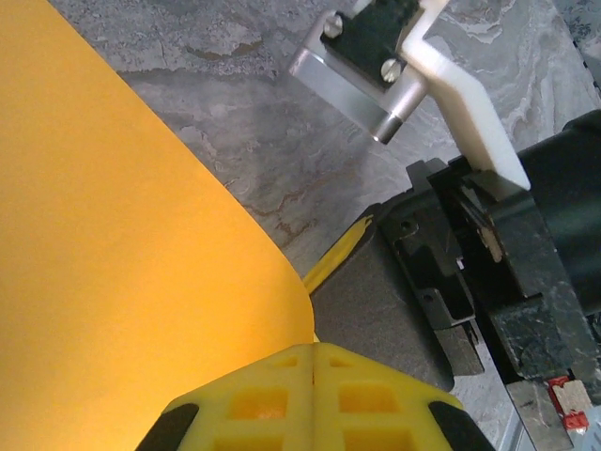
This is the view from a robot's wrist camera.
camera depth of the surface at (11, 339) (inches): 4
more remote of the surface at (550, 204) and the surface at (219, 68): surface at (219, 68)
closer to viewer the surface at (472, 38) vs the surface at (583, 251): surface at (583, 251)
